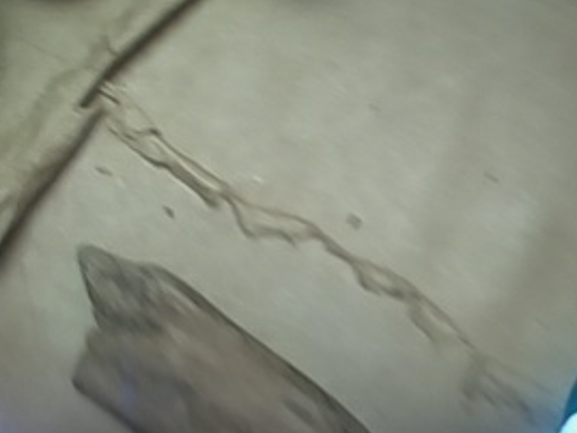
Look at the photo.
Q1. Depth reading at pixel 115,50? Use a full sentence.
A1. Looking through the camera, pixel 115,50 is about 11.9 cm away.

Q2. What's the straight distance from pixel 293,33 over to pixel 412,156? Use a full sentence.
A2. The 3D distance between pixel 293,33 and pixel 412,156 comes to 3.0 cm.

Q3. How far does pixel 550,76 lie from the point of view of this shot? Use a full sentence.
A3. Pixel 550,76 appears at a camera distance of 12.4 cm.

